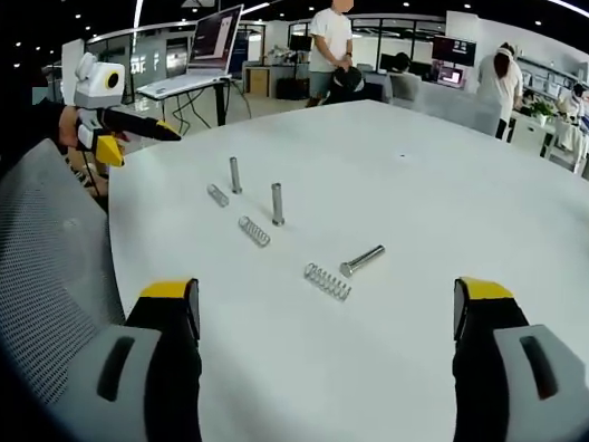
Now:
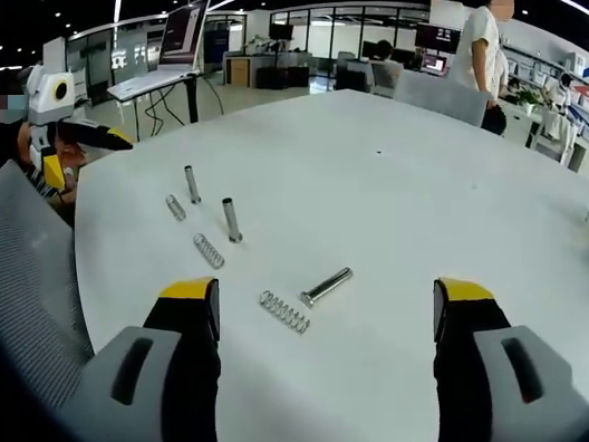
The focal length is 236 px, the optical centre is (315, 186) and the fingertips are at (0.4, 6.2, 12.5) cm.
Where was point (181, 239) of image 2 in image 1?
[225, 222]
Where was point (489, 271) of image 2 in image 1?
[504, 263]
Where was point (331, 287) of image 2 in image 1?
[367, 258]
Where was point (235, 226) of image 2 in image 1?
[280, 209]
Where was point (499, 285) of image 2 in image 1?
[516, 280]
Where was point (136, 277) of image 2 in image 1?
[180, 257]
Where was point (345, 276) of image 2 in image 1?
[379, 250]
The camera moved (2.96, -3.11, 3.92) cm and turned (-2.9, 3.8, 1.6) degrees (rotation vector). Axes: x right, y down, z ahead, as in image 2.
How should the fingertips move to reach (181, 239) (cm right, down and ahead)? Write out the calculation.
In image 1: (225, 222)
Lens distortion: too large to triangulate
Depth by eye ≈ 26.8 cm
Right of the camera ≈ -17.7 cm
Down from the camera ≈ 6.9 cm
From the fingertips = (right, down, depth) - fingertips = (-17.7, 6.9, 26.8) - (0.4, 6.2, 12.5) = (-18.1, 0.7, 14.3) cm
Would closing now pinch that exact spot? no
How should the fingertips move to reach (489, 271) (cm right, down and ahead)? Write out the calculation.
In image 1: (504, 263)
Lens distortion: too large to triangulate
Depth by eye ≈ 24.1 cm
Right of the camera ≈ 23.6 cm
Down from the camera ≈ 11.6 cm
From the fingertips = (right, down, depth) - fingertips = (23.6, 11.6, 24.1) - (0.4, 6.2, 12.5) = (23.2, 5.4, 11.6) cm
Would closing now pinch that exact spot? no
